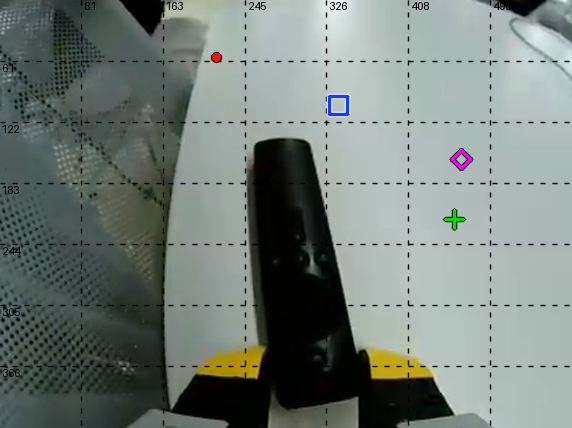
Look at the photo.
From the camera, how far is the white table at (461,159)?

About 18.2 cm from the camera.

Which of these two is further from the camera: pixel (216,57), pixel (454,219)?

Pixel (216,57) sits farther back.

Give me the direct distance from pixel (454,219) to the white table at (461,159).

Around 5.8 cm.

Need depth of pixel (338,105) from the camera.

Somewhere near 21.8 cm.

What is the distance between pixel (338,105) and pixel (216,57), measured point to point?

My estimate is 15.9 cm.

